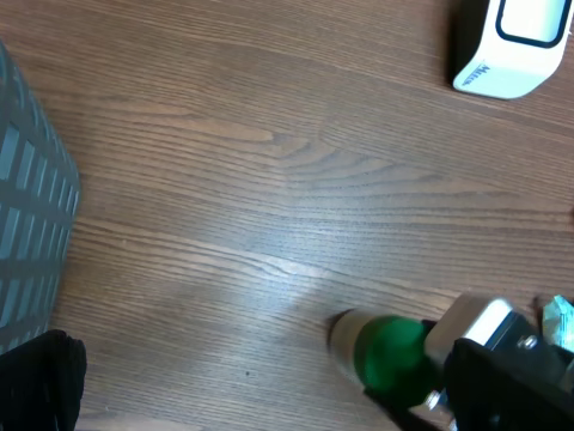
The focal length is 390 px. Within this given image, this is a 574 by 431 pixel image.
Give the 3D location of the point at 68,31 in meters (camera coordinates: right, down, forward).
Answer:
(-0.215, -0.181, 0.366)

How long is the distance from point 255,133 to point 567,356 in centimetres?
29.7

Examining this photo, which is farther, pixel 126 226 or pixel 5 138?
pixel 126 226

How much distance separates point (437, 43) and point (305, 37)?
0.501 feet

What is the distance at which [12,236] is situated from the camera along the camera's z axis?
0.19m

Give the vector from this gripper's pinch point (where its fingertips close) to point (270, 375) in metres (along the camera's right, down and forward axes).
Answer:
(-0.008, 0.114, 0.265)

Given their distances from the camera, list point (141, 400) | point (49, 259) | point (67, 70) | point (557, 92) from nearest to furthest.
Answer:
point (49, 259) → point (141, 400) → point (67, 70) → point (557, 92)

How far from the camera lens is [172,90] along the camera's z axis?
379mm

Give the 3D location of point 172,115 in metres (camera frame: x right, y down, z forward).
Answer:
(-0.113, -0.098, 0.376)

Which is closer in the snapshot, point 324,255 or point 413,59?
point 324,255

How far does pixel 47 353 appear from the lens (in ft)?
0.27

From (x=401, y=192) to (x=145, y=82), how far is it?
0.927 feet

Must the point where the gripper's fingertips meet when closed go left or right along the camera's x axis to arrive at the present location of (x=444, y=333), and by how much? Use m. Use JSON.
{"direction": "right", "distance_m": 0.088}

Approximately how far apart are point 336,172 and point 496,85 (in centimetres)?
19.8

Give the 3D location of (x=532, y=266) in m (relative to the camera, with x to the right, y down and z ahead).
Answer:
(0.263, 0.055, 0.433)

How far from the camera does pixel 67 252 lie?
0.34m

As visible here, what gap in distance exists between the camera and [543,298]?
430mm

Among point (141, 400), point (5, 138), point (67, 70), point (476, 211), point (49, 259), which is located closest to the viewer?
point (5, 138)

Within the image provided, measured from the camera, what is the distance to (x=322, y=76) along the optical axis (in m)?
0.41

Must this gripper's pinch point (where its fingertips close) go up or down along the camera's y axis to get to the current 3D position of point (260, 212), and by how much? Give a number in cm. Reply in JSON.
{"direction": "up", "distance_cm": 3.7}

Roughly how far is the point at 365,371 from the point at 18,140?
0.875 ft

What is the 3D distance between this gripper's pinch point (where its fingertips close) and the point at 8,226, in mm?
160

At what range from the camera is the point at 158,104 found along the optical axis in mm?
374

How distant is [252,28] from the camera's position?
1.333ft

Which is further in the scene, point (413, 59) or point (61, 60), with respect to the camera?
point (413, 59)

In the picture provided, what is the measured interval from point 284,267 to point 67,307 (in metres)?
0.20

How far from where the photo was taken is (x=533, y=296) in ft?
1.41
